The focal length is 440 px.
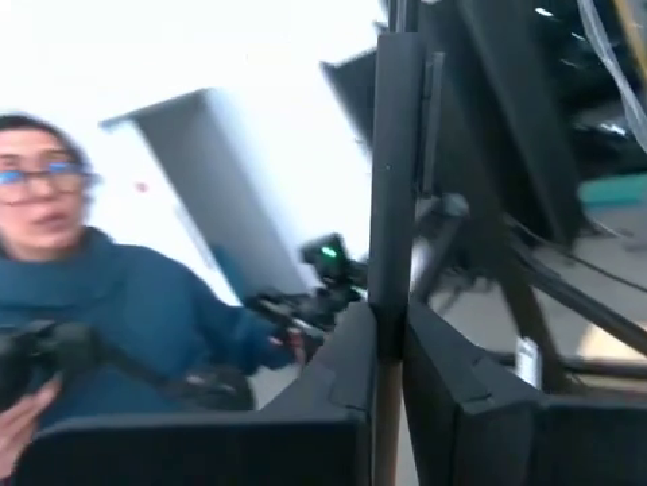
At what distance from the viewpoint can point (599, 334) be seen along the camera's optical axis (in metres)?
0.701

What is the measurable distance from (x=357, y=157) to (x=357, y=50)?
2.467 feet

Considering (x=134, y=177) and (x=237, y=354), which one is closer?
(x=237, y=354)

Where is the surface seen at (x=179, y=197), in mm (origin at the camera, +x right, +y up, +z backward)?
(-1063, 337, -3283)

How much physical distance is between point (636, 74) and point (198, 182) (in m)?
3.184

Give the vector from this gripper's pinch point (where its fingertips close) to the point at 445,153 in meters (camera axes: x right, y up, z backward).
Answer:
(0.145, 0.136, -0.456)

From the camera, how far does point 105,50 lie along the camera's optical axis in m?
2.859

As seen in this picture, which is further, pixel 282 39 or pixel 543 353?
pixel 282 39

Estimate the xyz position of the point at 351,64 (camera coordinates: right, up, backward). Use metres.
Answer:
(0.202, 1.287, -3.124)

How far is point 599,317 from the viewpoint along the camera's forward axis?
20.95 inches

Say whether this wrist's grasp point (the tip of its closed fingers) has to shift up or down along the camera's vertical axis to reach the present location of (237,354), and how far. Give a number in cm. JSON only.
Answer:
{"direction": "down", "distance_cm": 16.1}

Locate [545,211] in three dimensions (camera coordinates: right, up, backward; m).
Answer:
(1.408, 0.202, -2.695)

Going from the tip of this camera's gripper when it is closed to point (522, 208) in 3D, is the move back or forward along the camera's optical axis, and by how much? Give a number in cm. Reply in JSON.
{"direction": "forward", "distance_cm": 265.7}

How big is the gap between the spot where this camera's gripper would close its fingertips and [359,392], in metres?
0.048

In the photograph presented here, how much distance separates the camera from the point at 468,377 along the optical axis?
6.4cm

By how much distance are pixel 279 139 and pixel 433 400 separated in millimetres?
3405

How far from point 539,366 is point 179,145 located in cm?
316.6

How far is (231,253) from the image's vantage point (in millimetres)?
3471

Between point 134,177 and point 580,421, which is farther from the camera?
point 134,177

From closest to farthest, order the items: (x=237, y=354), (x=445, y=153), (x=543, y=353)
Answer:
1. (x=445, y=153)
2. (x=543, y=353)
3. (x=237, y=354)

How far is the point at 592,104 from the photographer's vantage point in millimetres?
3006

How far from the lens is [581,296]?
54.3 cm

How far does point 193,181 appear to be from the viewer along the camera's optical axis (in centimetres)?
336.3

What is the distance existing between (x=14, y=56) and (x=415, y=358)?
3147mm

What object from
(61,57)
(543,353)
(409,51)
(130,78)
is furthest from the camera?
(130,78)

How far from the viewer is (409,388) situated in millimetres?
82

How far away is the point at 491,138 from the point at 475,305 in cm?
106.1
